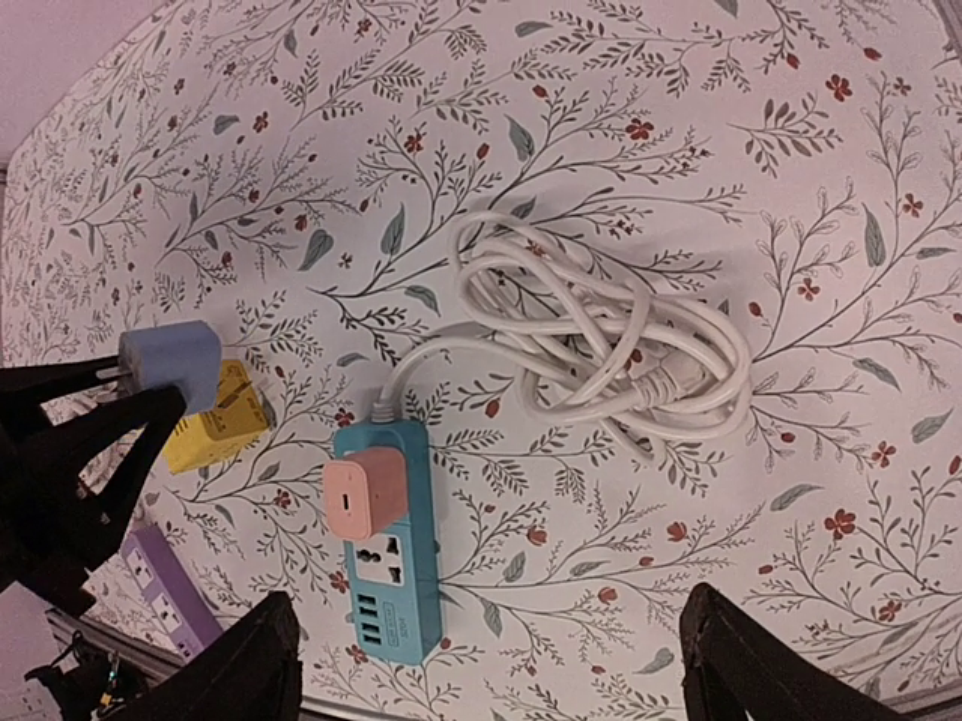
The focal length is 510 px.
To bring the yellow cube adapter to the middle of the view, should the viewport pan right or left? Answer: left
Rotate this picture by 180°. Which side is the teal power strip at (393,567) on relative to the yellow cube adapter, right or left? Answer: left
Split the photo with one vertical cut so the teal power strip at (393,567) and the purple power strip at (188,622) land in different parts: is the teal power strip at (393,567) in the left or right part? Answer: right
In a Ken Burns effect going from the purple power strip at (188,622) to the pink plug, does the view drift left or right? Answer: right
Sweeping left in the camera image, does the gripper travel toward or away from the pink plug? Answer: toward
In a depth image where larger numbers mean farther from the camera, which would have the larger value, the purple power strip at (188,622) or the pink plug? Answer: the purple power strip
